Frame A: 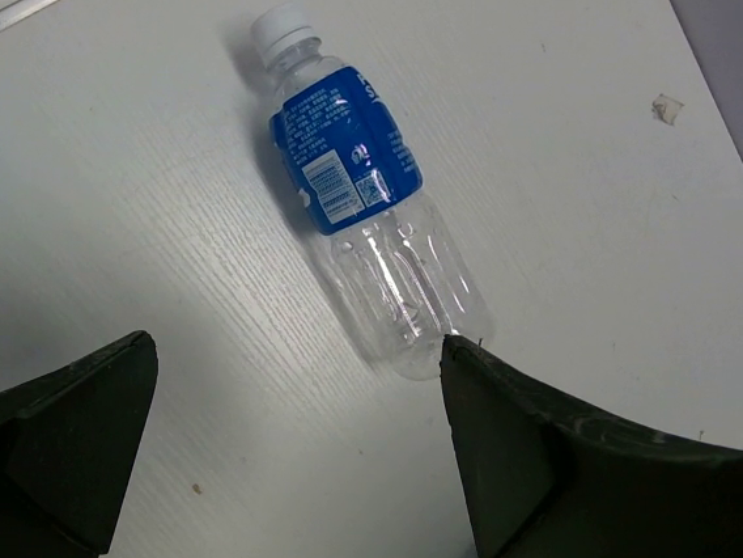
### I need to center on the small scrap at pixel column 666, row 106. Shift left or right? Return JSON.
{"value": "right"}

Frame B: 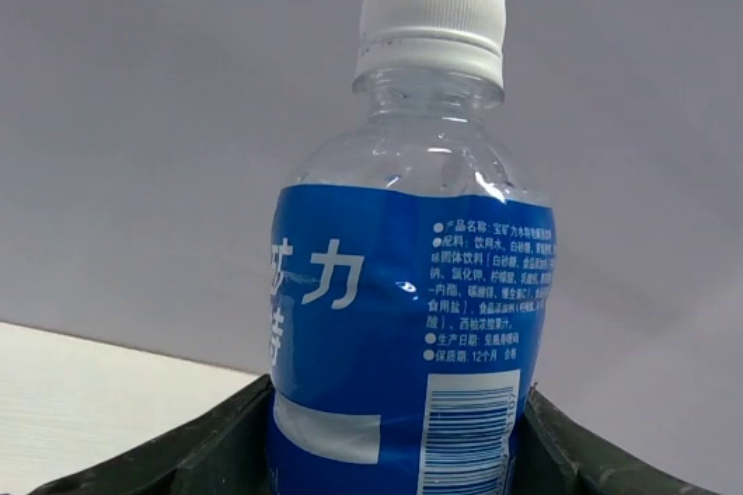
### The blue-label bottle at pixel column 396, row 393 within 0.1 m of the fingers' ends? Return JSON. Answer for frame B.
{"value": true}

